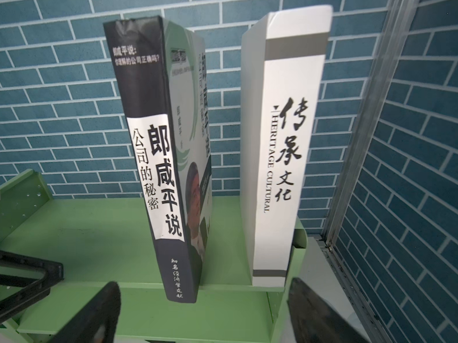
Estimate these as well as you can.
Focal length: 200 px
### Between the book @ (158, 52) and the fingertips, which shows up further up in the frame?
The book @ (158, 52)

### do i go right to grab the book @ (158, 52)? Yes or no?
No

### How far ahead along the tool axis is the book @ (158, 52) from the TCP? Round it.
0.08 m

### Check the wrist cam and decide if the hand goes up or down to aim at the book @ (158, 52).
Up

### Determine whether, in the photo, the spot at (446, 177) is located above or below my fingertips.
Above

